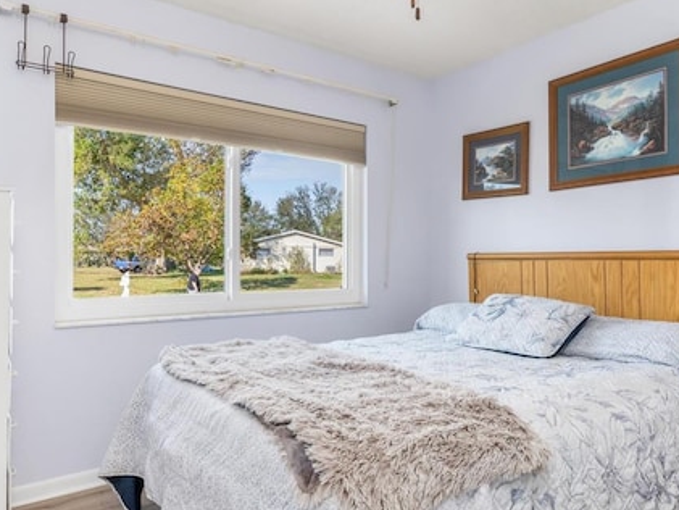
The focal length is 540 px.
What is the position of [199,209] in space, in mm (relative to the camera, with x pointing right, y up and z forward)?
(-845, 280, 3315)

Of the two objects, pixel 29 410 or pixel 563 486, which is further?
pixel 29 410

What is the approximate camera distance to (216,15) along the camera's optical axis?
125 inches

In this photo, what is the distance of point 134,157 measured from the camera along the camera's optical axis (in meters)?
3.10

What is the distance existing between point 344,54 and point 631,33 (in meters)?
1.78

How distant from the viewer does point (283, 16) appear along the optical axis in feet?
10.4

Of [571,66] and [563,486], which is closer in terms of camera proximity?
[563,486]

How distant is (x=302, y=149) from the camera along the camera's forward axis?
3552mm

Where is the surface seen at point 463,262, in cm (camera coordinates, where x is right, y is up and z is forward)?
(92, -5, 393)

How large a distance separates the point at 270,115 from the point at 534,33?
1736 millimetres

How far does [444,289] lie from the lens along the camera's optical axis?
4.09 metres

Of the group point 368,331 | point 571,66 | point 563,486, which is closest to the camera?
point 563,486

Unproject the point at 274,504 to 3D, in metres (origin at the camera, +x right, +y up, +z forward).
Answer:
(-0.16, -0.63, 1.39)

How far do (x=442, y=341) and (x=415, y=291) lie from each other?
1.19 m

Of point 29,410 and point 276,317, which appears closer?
point 29,410

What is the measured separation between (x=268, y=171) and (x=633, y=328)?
2333mm

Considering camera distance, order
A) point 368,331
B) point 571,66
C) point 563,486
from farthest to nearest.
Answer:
point 368,331
point 571,66
point 563,486

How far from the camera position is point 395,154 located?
4020mm

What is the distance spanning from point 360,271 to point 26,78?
231 cm

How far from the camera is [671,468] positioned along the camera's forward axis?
6.17ft

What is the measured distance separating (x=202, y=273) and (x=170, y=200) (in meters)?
0.47

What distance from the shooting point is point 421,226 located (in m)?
4.18

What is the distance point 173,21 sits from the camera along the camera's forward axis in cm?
307
